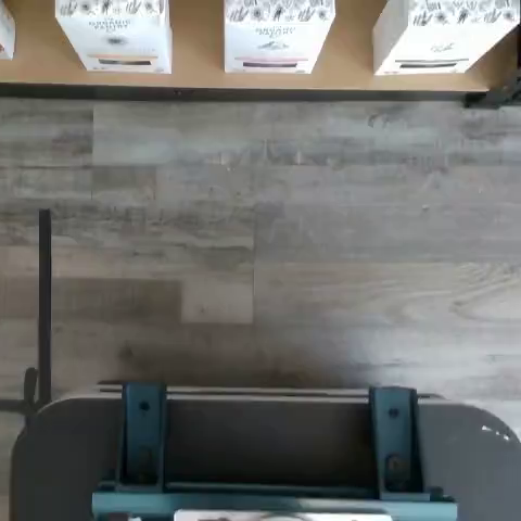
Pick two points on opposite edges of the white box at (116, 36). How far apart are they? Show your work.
Actual size ≈ 12.6 cm
Endpoints: (67, 36), (170, 36)
Apparent size = 170 - 67 = 103 px
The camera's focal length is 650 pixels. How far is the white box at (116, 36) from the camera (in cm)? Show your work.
Depth = focal length × actual size / apparent size = 650 × 12.6 / 103 = 79.5 cm
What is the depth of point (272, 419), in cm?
63.8
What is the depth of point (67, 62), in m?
0.93
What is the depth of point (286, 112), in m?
0.98
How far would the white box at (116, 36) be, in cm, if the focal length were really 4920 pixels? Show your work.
Depth = focal length × actual size / apparent size = 4920 × 12.6 / 103 = 601.9 cm
